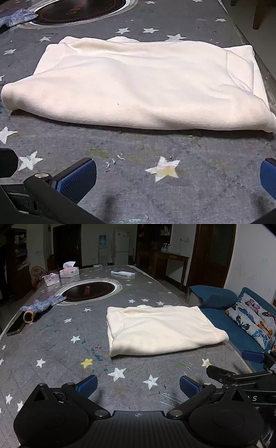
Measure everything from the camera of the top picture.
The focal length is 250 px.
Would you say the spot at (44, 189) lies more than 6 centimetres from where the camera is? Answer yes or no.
Yes

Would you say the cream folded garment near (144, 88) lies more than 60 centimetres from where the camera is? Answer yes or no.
No

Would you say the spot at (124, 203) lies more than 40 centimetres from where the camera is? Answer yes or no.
No

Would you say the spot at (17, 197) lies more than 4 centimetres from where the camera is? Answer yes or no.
Yes

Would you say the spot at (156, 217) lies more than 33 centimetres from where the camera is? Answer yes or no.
No

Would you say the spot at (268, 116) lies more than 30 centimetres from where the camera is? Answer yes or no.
No

